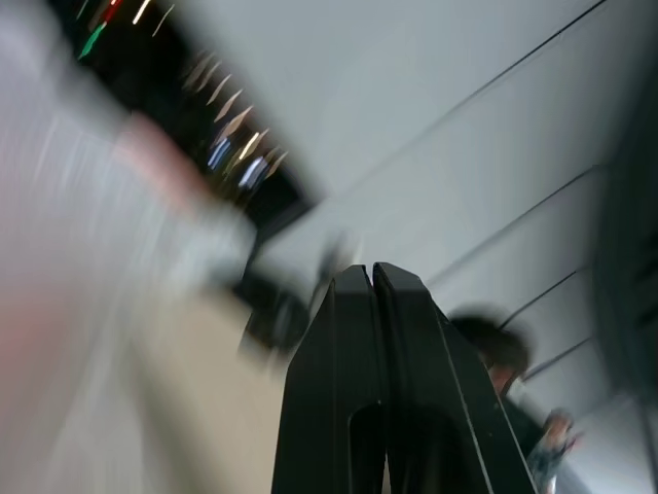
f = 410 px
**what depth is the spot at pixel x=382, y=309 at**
Roughly 7.4 cm

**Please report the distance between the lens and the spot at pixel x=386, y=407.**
Roughly 6.0 cm

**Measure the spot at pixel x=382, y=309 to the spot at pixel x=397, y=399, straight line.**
Roughly 1.8 cm

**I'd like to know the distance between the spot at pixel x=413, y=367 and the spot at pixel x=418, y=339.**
Roughly 0.6 cm

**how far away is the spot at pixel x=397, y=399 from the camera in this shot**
Roughly 6.0 cm

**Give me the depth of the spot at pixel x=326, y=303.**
Roughly 7.7 cm

